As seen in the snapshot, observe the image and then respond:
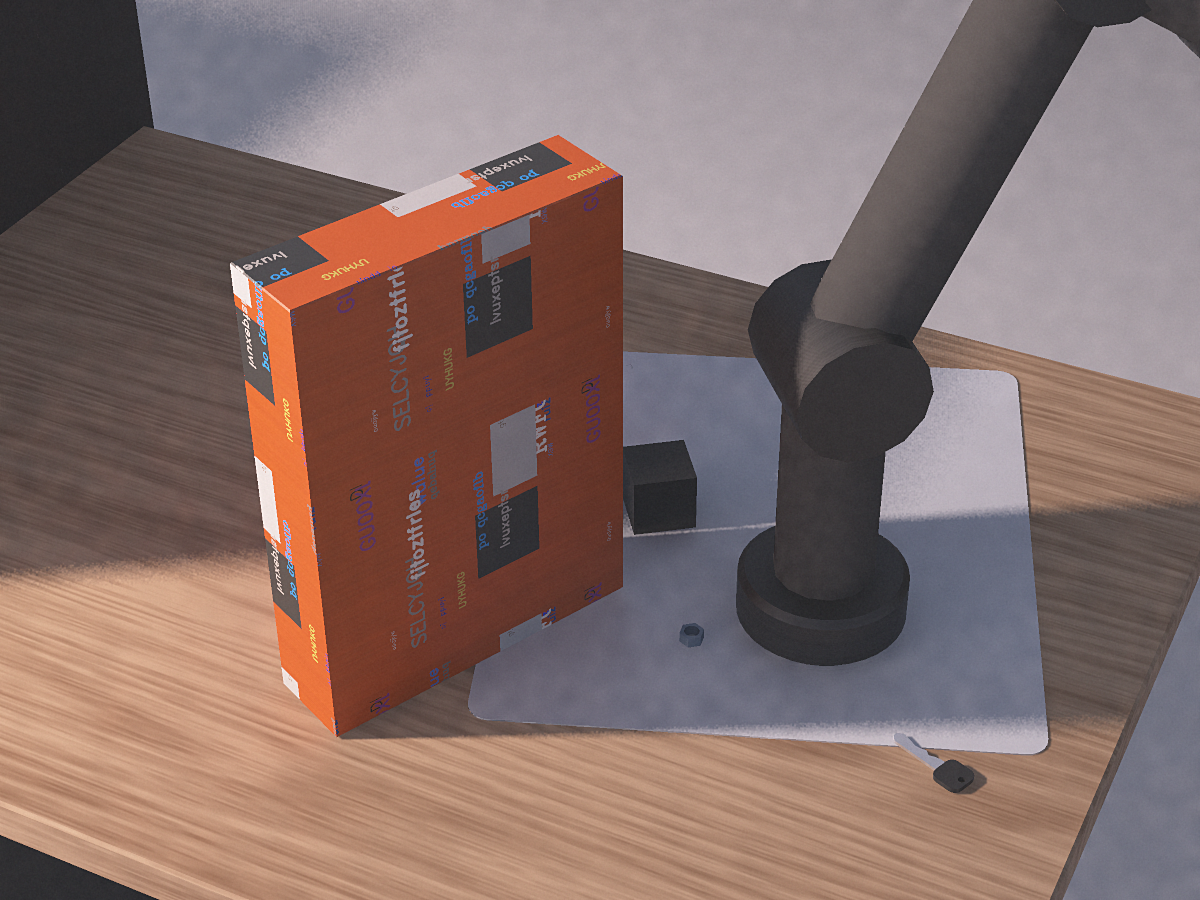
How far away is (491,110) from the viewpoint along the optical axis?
3.675 metres

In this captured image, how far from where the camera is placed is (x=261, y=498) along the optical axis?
3.850 ft

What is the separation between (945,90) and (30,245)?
795 millimetres

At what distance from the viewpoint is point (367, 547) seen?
1.164 metres

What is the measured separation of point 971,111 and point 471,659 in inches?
16.56

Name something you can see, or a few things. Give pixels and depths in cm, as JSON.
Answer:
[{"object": "cube", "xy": [659, 487], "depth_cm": 134.1}, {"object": "box", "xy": [438, 424], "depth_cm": 115.2}]

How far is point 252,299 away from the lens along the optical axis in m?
1.080

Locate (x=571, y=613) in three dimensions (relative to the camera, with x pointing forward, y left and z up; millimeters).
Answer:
(1301, 17, -96)

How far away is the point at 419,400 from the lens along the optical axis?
1135 millimetres

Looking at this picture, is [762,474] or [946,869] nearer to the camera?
[946,869]

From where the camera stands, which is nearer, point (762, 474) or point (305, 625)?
point (305, 625)

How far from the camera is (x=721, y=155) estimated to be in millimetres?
3552

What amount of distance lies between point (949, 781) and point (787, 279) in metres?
0.283

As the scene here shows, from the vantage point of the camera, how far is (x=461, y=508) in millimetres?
1195

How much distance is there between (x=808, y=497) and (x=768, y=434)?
0.225m

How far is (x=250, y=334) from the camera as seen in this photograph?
109.9 centimetres

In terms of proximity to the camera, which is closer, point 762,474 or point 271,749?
point 271,749

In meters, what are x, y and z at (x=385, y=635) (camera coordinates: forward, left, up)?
(1.207, 0.117, -0.101)
